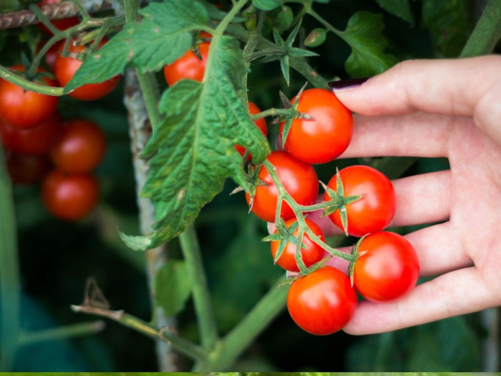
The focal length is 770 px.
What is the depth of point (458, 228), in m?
0.357
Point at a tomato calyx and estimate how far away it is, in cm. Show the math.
Location: (338, 201)
Endpoints: (336, 168), (346, 235)
Span in the image = sqrt((346 - 336)**2 + (235 - 168)**2) = 68 px
Actual span ~ 2.7 cm
Distance from the camera = focal length * actual span / span in the image = 770 * 2.7 / 68 = 30.6 cm
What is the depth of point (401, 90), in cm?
31.5
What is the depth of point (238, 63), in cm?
27.3
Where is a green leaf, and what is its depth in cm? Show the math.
Location: (198, 143)
Endpoints: (153, 246), (236, 42)
Span in the image = sqrt((236 - 153)**2 + (246 - 42)**2) = 220 px
Actual span ~ 7.7 cm
Distance from the camera = focal length * actual span / span in the image = 770 * 7.7 / 220 = 26.9 cm
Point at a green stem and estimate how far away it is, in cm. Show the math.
Location: (199, 288)
Endpoints: (186, 227), (211, 349)
Span in the image = sqrt((211 - 186)**2 + (349 - 227)**2) = 125 px
Actual span ~ 6.0 cm
Distance from the camera = focal length * actual span / span in the image = 770 * 6.0 / 125 = 37.0 cm
